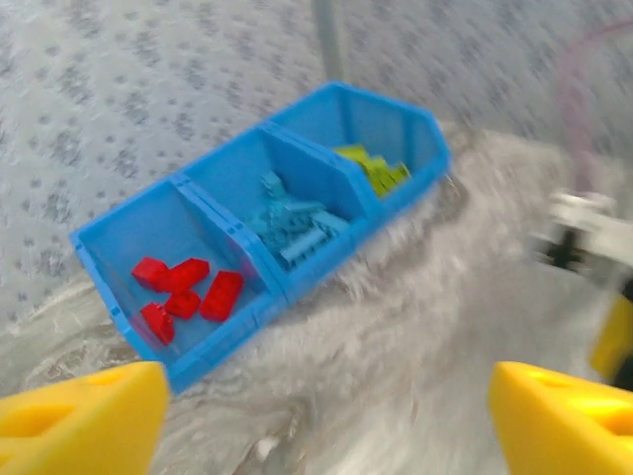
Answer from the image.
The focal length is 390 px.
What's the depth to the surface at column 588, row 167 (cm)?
55.6 centimetres

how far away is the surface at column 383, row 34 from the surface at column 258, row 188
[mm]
400 millimetres

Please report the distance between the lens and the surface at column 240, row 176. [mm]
599 millimetres

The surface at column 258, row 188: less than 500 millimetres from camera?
no

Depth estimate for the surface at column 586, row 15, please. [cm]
52.4 centimetres

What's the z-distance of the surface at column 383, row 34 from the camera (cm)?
74.5 centimetres

